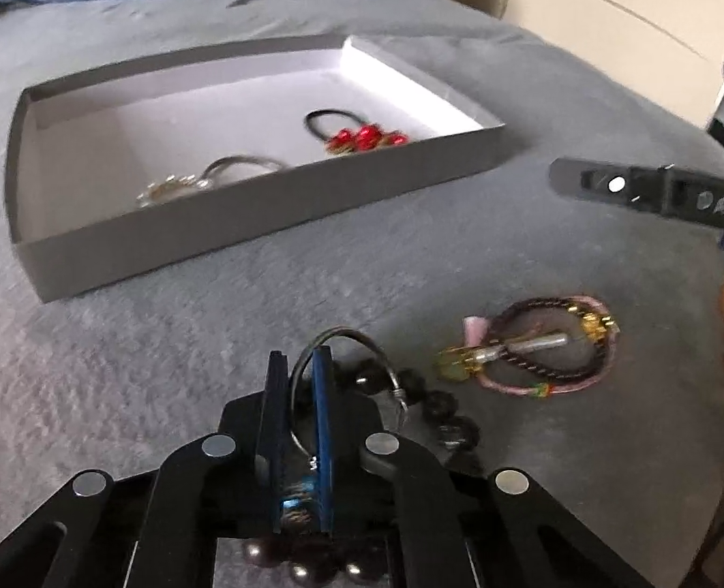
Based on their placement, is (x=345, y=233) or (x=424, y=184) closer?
(x=345, y=233)

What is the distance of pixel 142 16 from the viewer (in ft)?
1.46

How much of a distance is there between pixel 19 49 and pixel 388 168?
53.5 cm

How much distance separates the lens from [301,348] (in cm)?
16.1

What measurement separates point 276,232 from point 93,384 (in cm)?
11.1

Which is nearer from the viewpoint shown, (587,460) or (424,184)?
(587,460)

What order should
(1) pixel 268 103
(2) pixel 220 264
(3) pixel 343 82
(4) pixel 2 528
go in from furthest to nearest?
(3) pixel 343 82 → (1) pixel 268 103 → (2) pixel 220 264 → (4) pixel 2 528

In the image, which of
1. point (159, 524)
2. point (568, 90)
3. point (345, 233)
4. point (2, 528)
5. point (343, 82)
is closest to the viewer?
point (159, 524)

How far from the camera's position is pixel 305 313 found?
172 mm

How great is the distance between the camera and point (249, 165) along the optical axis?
232mm

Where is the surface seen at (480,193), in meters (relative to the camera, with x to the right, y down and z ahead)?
(0.079, -0.064, 0.262)

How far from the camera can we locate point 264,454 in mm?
78

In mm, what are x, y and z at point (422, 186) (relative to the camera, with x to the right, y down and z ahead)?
(38, -64, 248)

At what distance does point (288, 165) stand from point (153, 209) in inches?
4.38

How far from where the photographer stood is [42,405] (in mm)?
117

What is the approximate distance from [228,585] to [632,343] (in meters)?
0.22

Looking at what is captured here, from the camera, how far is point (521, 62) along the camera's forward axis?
554 mm

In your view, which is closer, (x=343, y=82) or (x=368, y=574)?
(x=368, y=574)

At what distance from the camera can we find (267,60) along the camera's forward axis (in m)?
0.31

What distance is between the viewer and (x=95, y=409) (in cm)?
12.3

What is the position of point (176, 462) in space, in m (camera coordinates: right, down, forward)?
(-0.034, 0.033, 0.070)

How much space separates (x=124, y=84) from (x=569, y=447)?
35.5 cm

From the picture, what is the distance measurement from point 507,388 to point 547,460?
0.04 metres
